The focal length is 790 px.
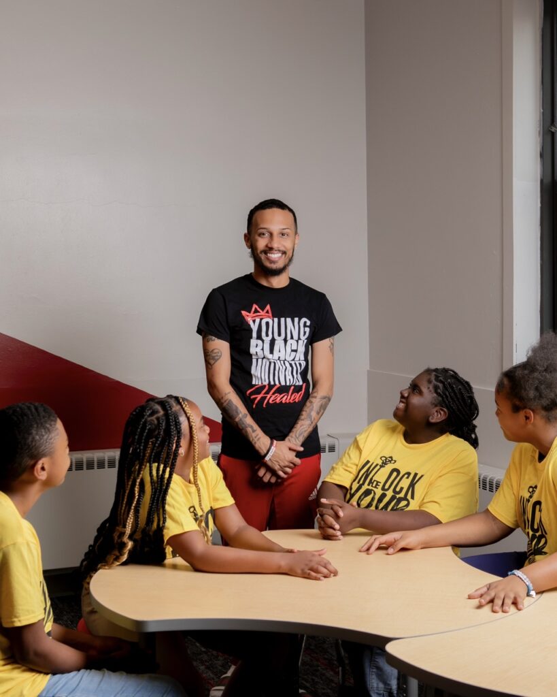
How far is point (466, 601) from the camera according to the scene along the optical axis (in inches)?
66.1

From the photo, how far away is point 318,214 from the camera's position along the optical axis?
409 centimetres

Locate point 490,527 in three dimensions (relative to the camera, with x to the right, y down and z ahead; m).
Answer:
(0.58, 0.49, 2.16)

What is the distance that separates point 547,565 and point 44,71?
306cm

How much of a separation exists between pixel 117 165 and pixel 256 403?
1.60 meters

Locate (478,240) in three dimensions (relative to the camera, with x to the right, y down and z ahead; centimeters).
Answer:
(83, -45, 328)

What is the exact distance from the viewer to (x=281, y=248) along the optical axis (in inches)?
109

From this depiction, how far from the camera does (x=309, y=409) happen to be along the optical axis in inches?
111

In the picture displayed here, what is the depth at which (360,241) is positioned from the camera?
165 inches

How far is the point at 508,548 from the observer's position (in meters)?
3.02

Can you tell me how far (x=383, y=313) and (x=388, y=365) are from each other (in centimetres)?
27

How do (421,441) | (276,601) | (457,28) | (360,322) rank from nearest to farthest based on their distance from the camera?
(276,601) → (421,441) → (457,28) → (360,322)

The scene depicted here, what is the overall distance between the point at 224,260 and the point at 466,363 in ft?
4.31

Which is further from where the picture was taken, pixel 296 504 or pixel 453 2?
pixel 453 2

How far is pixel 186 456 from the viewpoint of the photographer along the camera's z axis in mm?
2018

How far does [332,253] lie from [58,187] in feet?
4.65

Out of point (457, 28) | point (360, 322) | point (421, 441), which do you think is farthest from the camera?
point (360, 322)

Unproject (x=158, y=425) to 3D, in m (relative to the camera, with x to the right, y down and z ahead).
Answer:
(-0.30, 0.19, 1.98)

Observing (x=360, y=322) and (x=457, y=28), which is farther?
(x=360, y=322)

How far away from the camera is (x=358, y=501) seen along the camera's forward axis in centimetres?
247

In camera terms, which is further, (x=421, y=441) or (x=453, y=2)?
(x=453, y=2)

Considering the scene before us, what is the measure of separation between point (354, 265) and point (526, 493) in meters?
2.26

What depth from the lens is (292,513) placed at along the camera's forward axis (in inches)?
110
